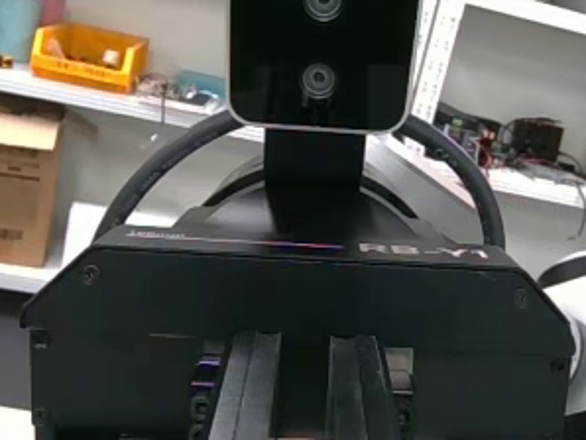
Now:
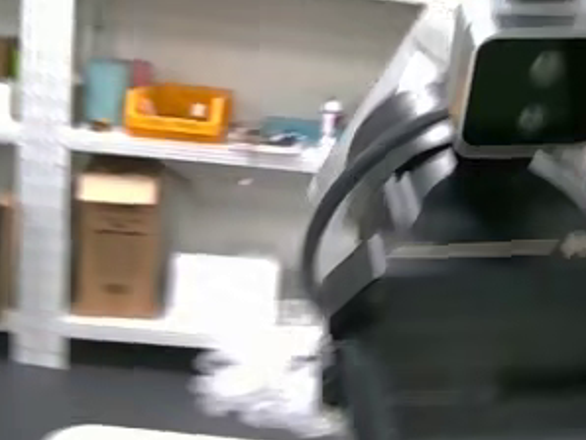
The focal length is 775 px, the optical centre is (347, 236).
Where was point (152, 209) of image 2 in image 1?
[50, 155]
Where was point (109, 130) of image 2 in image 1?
[11, 67]
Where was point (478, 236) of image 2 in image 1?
moved
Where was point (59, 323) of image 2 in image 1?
out of view
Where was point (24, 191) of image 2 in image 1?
out of view
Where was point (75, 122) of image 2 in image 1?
out of view
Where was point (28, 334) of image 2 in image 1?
out of view
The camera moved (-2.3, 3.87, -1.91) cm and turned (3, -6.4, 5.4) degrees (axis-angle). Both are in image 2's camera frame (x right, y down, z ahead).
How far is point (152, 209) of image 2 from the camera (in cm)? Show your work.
Same point in image 1: (50, 155)
Lens distortion: small
Without the rotation = (50, 155) rotated by (-3, 6.4, -5.4) degrees = (142, 221)
Disparity in y = 221 − 209 = 12 px
Pixels from centre = 221 − 236 = -15 px
Depth = (focal length × move down − pixels from centre × move ahead) / disparity = (775 × 3.87 − (-15) × (-1.91)) / 12 = (2999.25 − 28.65) / 12 = 2970.6 / 12 = 247.5 cm
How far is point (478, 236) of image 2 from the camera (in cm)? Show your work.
Same point in image 1: it moved, so can't triangulate
Estimated depth ≈ 24.2 cm
